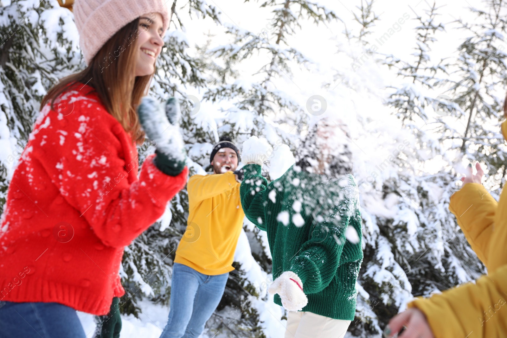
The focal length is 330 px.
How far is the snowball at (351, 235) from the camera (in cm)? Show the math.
Endpoints: (348, 226), (356, 243)
Physical size ≈ 13.4 cm
Size in the image = √((356 - 348)² + (243 - 226)²) = 19 px
Distance from the camera = focal length · physical size / size in the image = 330 · 13.4 / 19 = 232.7 cm
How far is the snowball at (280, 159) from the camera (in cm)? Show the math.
Endpoints: (269, 174), (292, 152)
Physical size ≈ 33.2 cm
Size in the image = √((292 - 269)² + (174 - 152)²) = 32 px
Distance from the camera = focal length · physical size / size in the image = 330 · 33.2 / 32 = 342.4 cm
